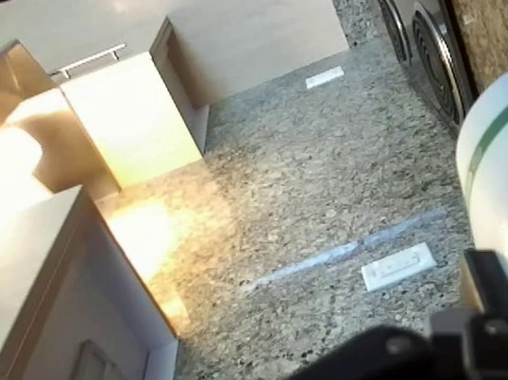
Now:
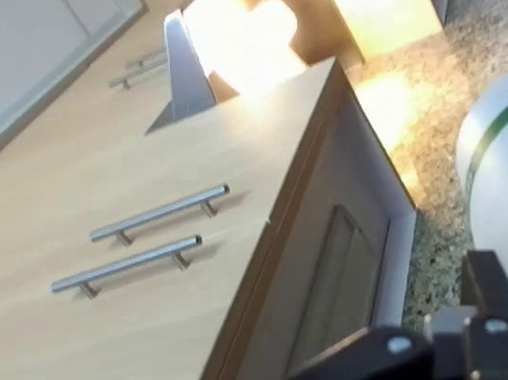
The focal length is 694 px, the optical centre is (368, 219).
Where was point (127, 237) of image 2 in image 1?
out of view
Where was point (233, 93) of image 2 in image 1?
out of view
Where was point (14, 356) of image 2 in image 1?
out of view
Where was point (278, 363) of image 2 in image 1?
out of view
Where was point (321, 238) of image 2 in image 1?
[64, 378]
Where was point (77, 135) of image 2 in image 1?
out of view
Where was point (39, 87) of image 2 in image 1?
out of view
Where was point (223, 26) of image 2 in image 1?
out of view
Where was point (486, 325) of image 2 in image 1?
on the gripper
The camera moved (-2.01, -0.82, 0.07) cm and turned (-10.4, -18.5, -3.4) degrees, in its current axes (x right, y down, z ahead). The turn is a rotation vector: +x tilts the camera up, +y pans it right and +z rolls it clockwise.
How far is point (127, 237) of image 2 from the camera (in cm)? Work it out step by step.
In image 1: out of view, so can't triangulate
Estimated depth ≈ 86.6 cm
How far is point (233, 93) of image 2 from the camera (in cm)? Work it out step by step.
In image 1: out of view, so can't triangulate
Estimated depth ≈ 131.5 cm
